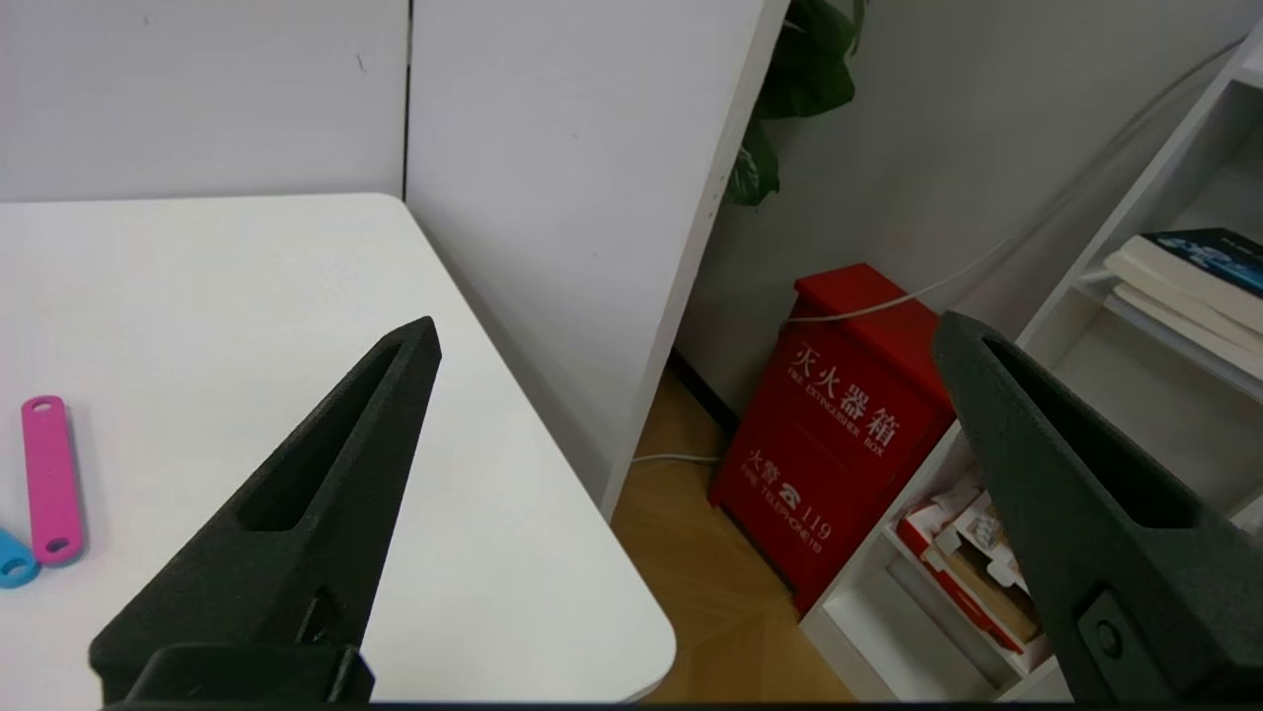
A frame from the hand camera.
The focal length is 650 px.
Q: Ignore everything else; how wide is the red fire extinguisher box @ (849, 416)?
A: about 0.306 metres
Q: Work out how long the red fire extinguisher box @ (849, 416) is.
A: about 0.571 metres
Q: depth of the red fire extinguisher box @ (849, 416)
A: about 1.074 metres
